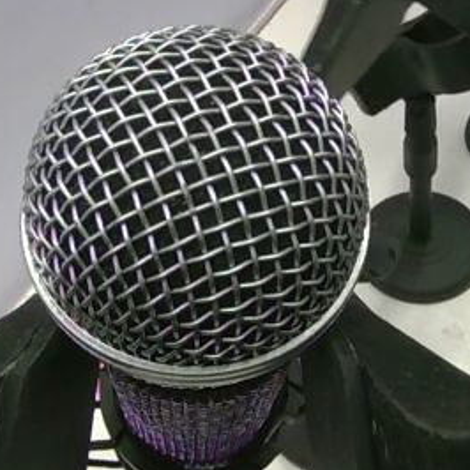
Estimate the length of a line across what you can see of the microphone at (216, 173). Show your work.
Actual size ≈ 4.9 cm
Edges: (97, 357), (293, 57)
Size in pixels = √((293 - 97)² + (357 - 57)²) = 358 px
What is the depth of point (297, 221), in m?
0.085
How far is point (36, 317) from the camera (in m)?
0.107
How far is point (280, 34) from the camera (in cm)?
83.5
